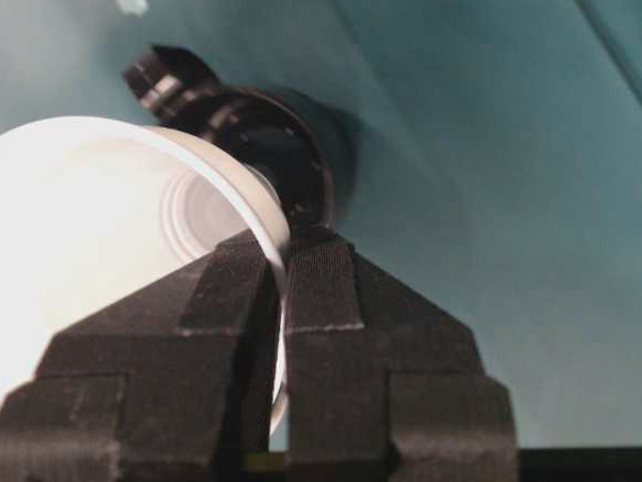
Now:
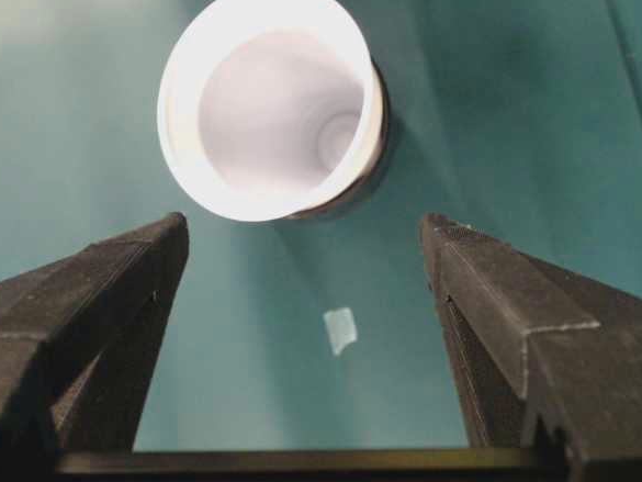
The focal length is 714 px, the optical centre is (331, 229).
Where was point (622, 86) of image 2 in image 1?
[582, 13]
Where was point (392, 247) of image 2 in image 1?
[389, 247]
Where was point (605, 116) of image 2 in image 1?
[570, 52]
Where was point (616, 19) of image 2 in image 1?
out of view
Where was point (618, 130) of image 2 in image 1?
[588, 62]
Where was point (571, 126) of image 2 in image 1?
[536, 74]
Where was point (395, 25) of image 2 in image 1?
[323, 21]
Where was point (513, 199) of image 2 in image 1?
[495, 167]
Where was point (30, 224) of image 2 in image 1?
hidden
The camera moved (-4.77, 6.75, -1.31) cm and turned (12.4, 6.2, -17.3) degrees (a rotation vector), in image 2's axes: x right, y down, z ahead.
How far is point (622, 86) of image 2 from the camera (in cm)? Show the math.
In image 1: (582, 13)
Lens distortion: small
Corrected for the turn = (582, 13) rotated by (-12.4, -6.2, 17.3) degrees = (520, 243)
Disparity in y = 243 − 86 = 157 px
Pixels from centre = 243 − 229 = 14 px
Depth = (focal length × move down − pixels from centre × move ahead) / disparity = (714 × 6.75 − 14 × (-1.31)) / 157 = (4819.5 − (-18.34)) / 157 = 4837.84 / 157 = 30.8 cm
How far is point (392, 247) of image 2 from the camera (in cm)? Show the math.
In image 1: (389, 247)
Lens distortion: small
Corrected for the turn = (389, 247) rotated by (-12.4, -6.2, 17.3) degrees = (281, 408)
Disparity in y = 408 − 247 = 161 px
Pixels from centre = 408 − 229 = 179 px
Depth = (focal length × move down − pixels from centre × move ahead) / disparity = (714 × 6.75 − 179 × (-1.31)) / 161 = (4819.5 − (-234.49)) / 161 = 5053.99 / 161 = 31.4 cm
